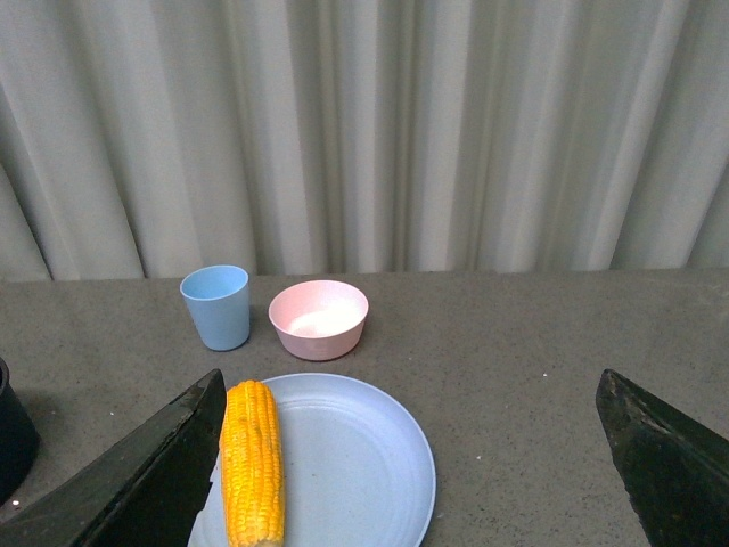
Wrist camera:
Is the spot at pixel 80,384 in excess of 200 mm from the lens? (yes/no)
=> yes
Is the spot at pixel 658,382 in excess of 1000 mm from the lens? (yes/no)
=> no
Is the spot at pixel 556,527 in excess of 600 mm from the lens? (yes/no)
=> no
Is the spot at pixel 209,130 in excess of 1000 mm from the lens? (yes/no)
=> no
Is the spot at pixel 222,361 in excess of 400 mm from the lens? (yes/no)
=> yes
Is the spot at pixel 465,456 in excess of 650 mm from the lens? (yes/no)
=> no
